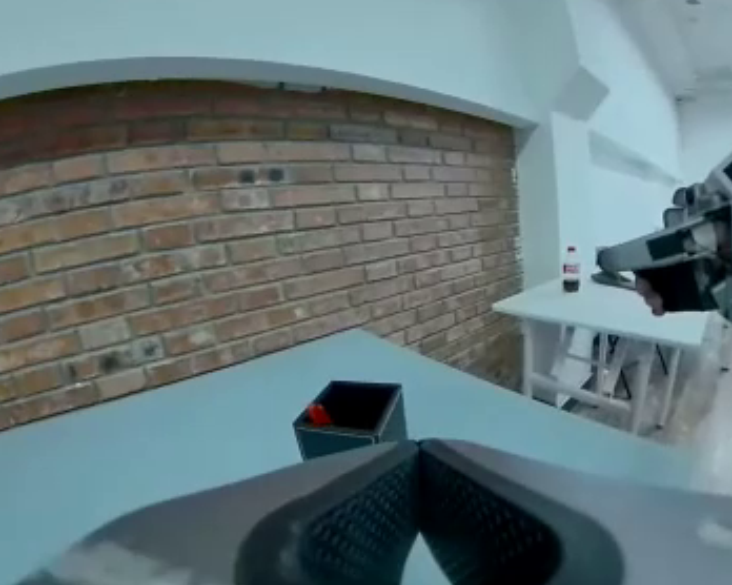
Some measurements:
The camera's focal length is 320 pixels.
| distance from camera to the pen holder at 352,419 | 34cm |
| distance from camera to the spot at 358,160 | 83cm |
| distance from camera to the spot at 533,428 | 36cm |
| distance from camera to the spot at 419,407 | 47cm |
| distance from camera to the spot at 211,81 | 61cm |
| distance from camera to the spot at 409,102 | 89cm |
